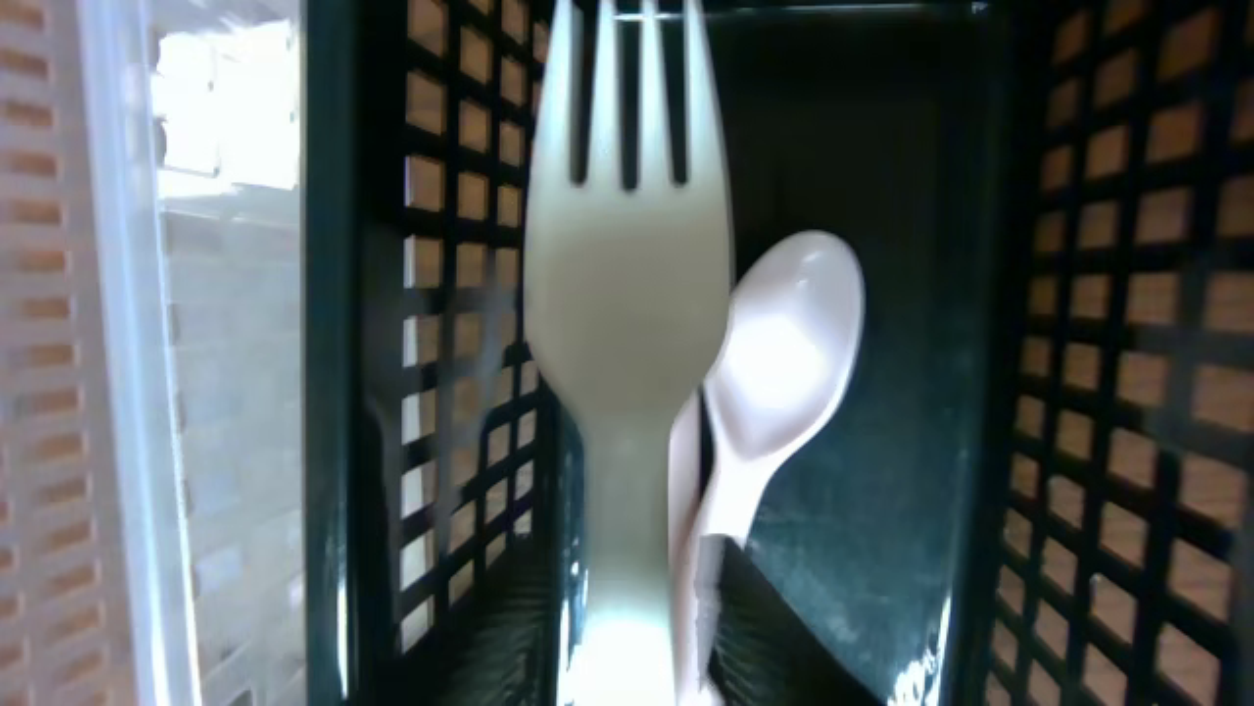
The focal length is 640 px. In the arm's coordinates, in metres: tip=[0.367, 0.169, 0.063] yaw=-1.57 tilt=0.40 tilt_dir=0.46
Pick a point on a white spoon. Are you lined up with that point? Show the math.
White spoon: pixel (776, 381)
Spot straight below the gripper: (673, 466)
Error right in the image ≈ 0.025 m
Error up in the image ≈ 0.024 m
Image right, in the arm's axes = (cos(yaw), sin(yaw)) = (cos(-1.57), sin(-1.57)) = (0.001, -1.000)
Image up, in the arm's axes = (-sin(yaw), cos(yaw)) = (1.000, 0.001)
Move = error right × image right + error up × image up = 0.025 × (0.001, -1.000) + 0.024 × (1.000, 0.001) = (0.024, -0.025) m
New position = tip + move = (0.367, 0.169) + (0.024, -0.025) = (0.391, 0.144) m
Distance to move = √(0.024² + (-0.025)²) = 0.035 m
Lined up (within 0.02 m)? 0.035 ≥ 0.02, so no
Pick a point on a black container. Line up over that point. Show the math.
Black container: pixel (912, 128)
Spot straight below the gripper: (673, 466)
Error right in the image ≈ 0.055 m
Error up in the image ≈ 0.083 m
Image right, in the arm's axes = (cos(yaw), sin(yaw)) = (cos(-1.57), sin(-1.57)) = (0.001, -1.000)
Image up, in the arm's axes = (-sin(yaw), cos(yaw)) = (1.000, 0.001)
Move = error right × image right + error up × image up = 0.055 × (0.001, -1.000) + 0.083 × (1.000, 0.001) = (0.083, -0.055) m
New position = tip + move = (0.367, 0.169) + (0.083, -0.055) = (0.450, 0.114) m
Distance to move = √(0.083² + (-0.055)²) = 0.100 m
Lined up already (within 0.02 m)? 0.100 ≥ 0.02, so no
